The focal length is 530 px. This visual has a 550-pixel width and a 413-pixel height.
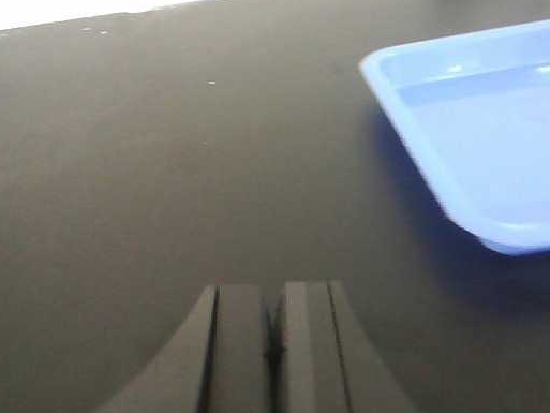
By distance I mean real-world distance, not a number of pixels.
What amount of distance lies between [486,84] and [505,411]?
297mm

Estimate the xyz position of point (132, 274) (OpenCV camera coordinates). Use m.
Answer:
(-0.085, 0.041, 0.319)

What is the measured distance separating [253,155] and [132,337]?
17.6 centimetres

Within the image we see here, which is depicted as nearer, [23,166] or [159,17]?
[23,166]

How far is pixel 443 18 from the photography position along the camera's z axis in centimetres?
58.1

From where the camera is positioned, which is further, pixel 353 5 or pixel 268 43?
pixel 353 5

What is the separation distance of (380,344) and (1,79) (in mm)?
542

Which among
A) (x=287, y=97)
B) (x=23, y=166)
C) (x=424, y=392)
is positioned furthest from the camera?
(x=287, y=97)

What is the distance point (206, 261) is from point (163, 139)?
16.3 cm

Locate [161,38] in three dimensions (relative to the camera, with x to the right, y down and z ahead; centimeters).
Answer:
(-14.1, -20.9, 64.8)

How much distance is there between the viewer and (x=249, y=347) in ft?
0.309

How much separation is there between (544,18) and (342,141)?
299 mm

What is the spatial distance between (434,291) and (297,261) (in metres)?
0.077

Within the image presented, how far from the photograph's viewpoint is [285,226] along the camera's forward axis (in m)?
0.335

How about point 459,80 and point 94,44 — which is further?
point 94,44

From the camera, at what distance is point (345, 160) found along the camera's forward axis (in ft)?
1.259

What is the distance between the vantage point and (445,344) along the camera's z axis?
0.253 m

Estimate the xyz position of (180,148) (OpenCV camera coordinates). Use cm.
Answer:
(-7.7, -4.8, 43.0)

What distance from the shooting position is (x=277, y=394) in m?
0.083

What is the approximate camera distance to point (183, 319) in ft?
0.940

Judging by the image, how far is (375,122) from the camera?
16.51 inches

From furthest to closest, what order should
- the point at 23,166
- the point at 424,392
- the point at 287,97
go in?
the point at 287,97 > the point at 23,166 > the point at 424,392

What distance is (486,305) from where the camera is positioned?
26.7cm
